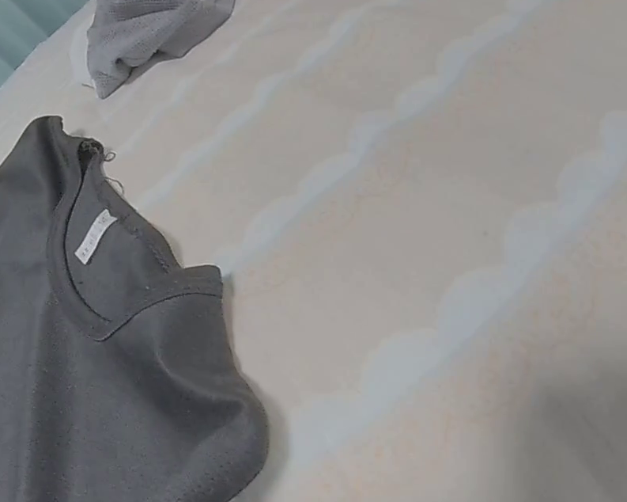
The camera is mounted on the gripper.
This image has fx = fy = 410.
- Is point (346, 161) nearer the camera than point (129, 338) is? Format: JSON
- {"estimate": false}
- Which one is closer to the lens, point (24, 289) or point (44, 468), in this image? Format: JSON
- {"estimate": "point (44, 468)"}
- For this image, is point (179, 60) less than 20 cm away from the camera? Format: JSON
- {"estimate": false}
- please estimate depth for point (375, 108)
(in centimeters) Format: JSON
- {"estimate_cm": 18.7}
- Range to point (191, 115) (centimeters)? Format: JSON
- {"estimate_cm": 24.7}
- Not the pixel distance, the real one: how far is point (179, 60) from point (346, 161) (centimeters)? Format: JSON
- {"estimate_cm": 21.5}
